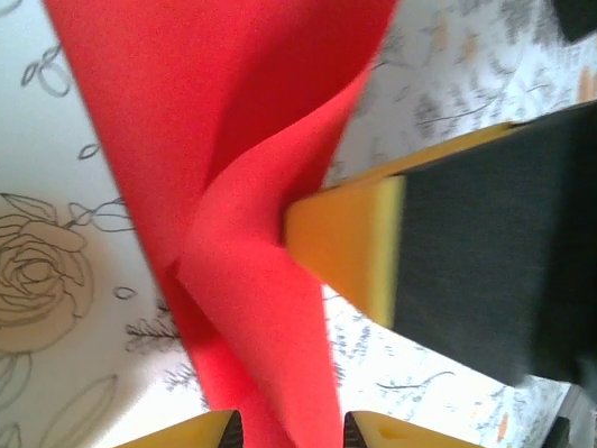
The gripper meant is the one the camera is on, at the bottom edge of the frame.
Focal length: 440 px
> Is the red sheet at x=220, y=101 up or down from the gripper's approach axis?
Up.
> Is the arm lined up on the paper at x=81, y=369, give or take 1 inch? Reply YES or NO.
NO.
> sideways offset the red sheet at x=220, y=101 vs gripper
Left: 0.7 inches.
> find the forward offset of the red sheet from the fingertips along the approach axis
Approximately 1.7 inches.
